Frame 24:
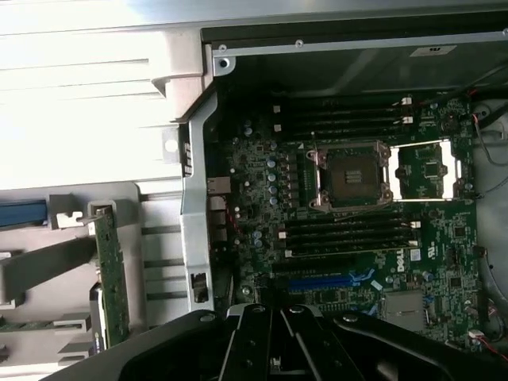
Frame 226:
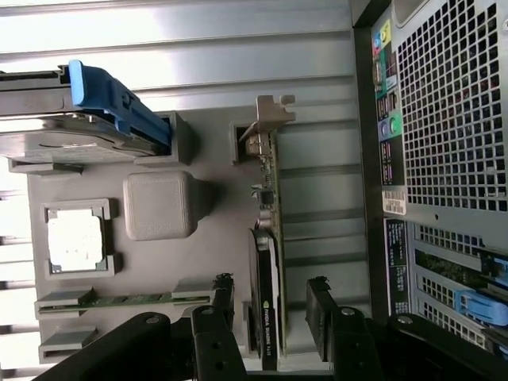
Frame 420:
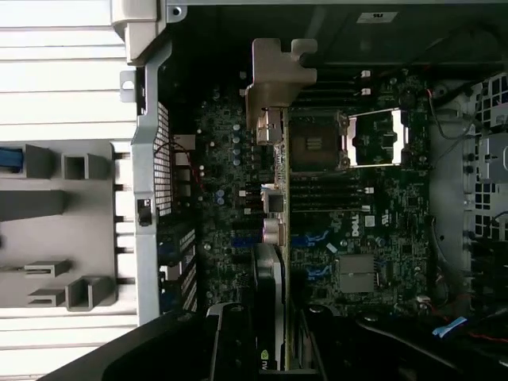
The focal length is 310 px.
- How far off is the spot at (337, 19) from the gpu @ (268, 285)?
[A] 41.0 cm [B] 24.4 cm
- B
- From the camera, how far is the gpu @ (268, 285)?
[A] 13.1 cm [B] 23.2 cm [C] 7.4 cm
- A
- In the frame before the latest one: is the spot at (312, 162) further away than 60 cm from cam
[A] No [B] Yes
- A
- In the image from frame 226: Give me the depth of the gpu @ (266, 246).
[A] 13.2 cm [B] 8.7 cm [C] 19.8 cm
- C
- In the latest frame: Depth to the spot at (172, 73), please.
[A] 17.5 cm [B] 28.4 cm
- B
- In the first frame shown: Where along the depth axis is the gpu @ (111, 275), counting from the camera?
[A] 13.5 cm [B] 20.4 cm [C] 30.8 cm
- C
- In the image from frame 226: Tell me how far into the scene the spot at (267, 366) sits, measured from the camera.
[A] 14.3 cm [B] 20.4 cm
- B
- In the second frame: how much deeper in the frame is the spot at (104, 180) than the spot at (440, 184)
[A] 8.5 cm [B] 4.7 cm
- A
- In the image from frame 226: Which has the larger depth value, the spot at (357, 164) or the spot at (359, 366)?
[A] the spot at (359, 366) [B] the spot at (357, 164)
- B
